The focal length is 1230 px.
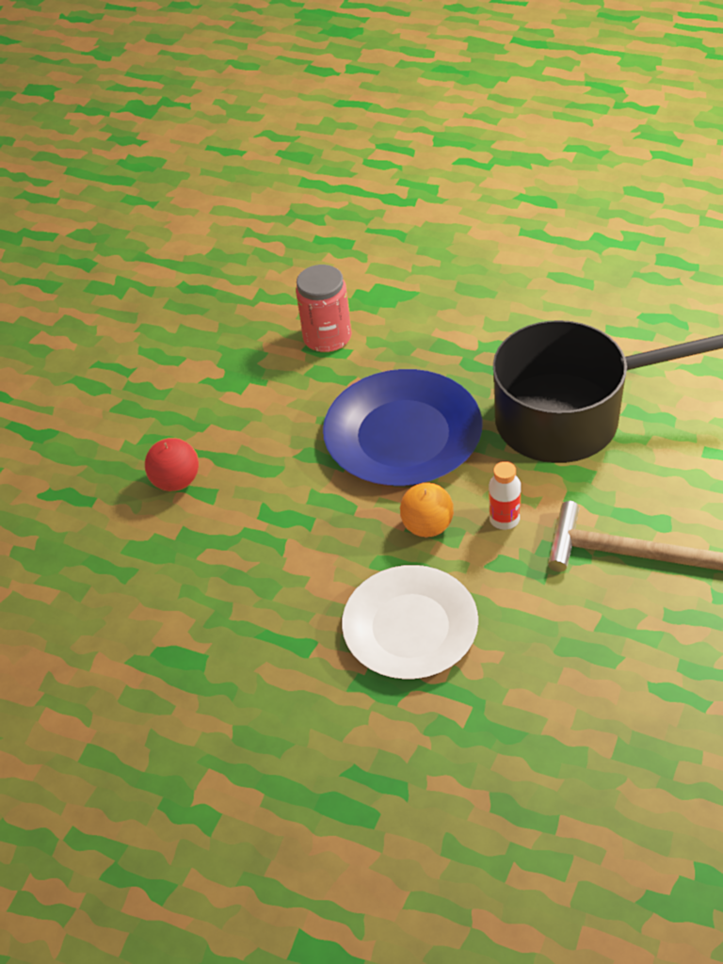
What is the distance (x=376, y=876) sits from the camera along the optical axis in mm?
1484

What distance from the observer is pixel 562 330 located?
1.937m

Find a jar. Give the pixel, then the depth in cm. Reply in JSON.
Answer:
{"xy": [323, 308], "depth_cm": 200.9}

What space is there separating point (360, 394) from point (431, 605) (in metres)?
0.424

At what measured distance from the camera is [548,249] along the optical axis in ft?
7.273

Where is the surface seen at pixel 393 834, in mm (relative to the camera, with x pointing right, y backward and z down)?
(40, -1517, 434)

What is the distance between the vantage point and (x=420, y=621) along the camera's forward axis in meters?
1.713

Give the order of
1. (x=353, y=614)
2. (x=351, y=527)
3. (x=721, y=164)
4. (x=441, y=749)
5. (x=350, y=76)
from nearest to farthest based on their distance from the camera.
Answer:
(x=441, y=749) → (x=353, y=614) → (x=351, y=527) → (x=721, y=164) → (x=350, y=76)

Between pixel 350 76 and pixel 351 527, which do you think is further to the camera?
pixel 350 76

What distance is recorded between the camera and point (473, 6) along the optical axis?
9.168ft

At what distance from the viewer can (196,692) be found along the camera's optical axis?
1673mm

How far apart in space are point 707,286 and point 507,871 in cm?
111.0

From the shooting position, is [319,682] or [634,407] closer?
[319,682]

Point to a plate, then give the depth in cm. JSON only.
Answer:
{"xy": [409, 621], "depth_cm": 171.5}

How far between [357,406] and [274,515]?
0.245 metres

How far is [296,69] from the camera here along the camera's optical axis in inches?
105.60

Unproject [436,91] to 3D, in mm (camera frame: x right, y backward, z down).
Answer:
(157, -2580, -816)

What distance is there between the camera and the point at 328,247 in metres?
2.274

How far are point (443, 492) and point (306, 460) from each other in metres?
0.258
